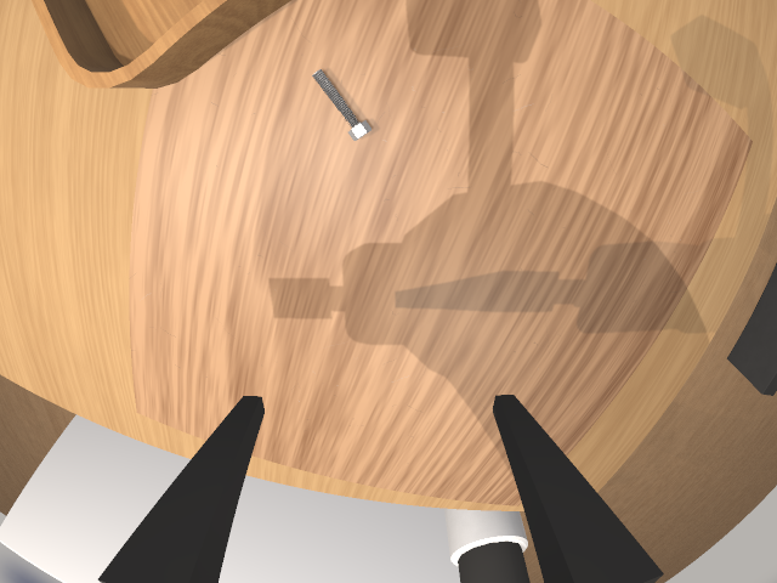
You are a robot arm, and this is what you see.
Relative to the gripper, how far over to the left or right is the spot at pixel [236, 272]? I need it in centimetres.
My estimate is 8.4 cm to the left.
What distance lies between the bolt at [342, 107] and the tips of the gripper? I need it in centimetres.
About 13.7 cm.
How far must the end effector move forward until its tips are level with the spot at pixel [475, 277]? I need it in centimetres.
8.7 cm ahead.
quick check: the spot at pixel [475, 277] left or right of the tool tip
Right, no doubt.
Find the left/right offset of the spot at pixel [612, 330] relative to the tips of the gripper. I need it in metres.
I'd say 0.164 m to the right.
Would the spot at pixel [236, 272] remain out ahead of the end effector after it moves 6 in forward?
nope
